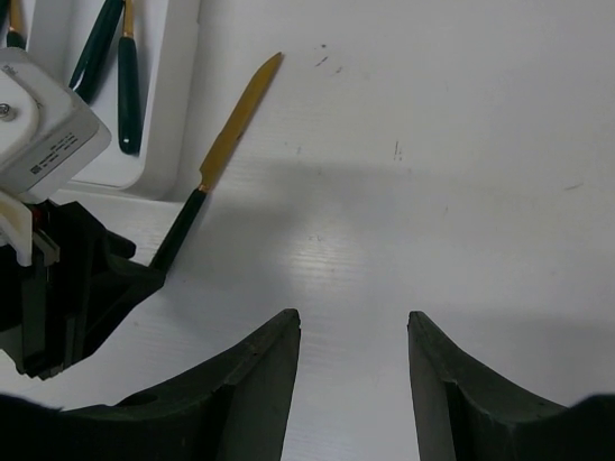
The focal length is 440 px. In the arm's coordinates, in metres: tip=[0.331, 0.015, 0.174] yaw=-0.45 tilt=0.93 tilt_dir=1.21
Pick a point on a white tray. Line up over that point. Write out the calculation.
White tray: pixel (58, 22)
Spot straight below the gripper: (390, 303)
Gap right in the image ≈ -0.245 m
Gap up in the image ≈ 0.206 m
Image right, in the arm's axes = (cos(yaw), sin(yaw)) = (cos(-0.45), sin(-0.45)) = (0.900, -0.435)
Image up, in the arm's axes = (-sin(yaw), cos(yaw)) = (0.435, 0.900)
Move = gap right · image right + gap up · image up = -0.245 · (0.900, -0.435) + 0.206 · (0.435, 0.900) = (-0.131, 0.292) m
New position = tip + move = (0.331, 0.015) + (-0.131, 0.292) = (0.200, 0.307) m
Length of the move = √((-0.131)² + 0.292²) = 0.320 m
Lined up before moving (within 0.02 m)? 0.320 ≥ 0.02, so no
